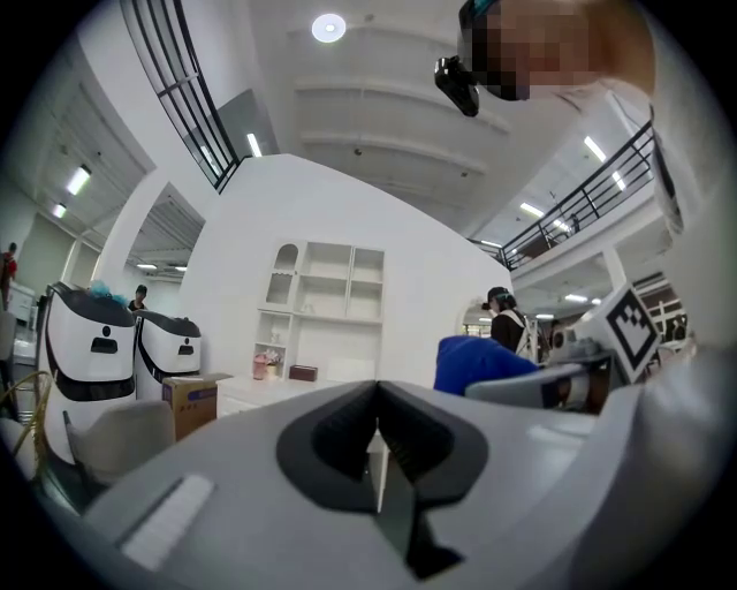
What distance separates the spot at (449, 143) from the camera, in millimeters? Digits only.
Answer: 3512
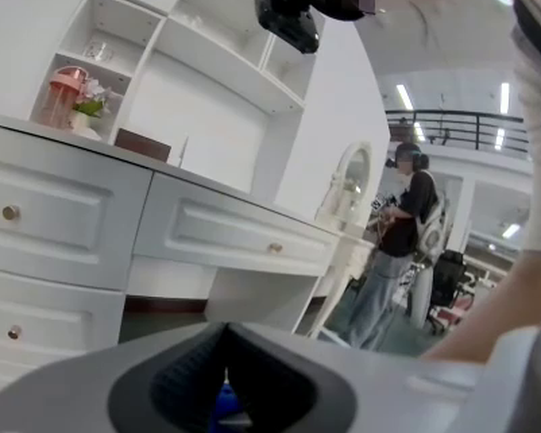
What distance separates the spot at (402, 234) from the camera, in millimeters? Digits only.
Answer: 1181
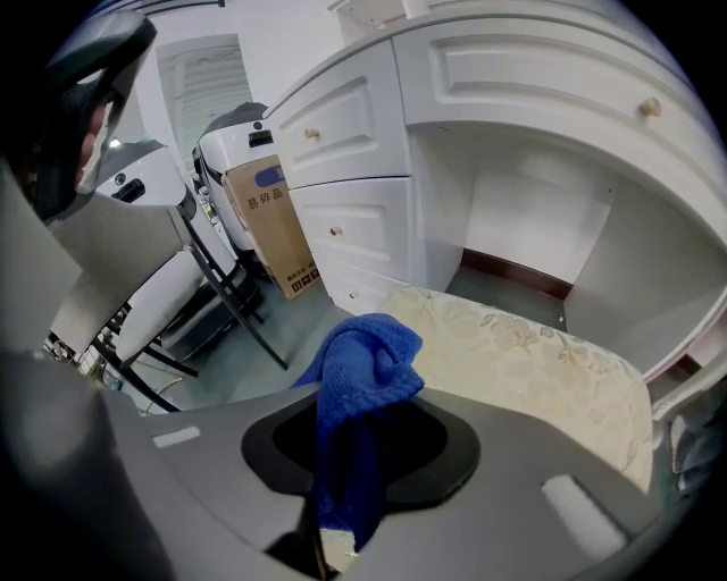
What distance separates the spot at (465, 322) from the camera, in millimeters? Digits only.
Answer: 138
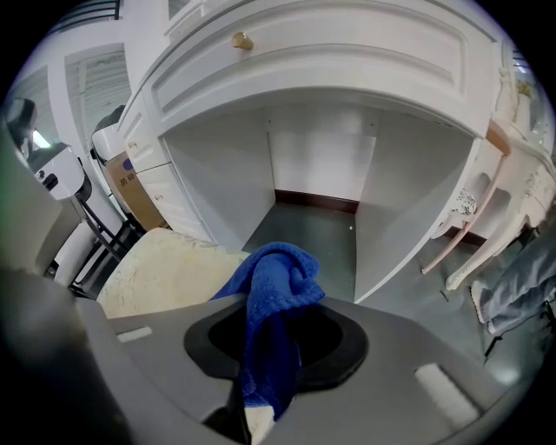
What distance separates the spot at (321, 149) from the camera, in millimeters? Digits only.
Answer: 652
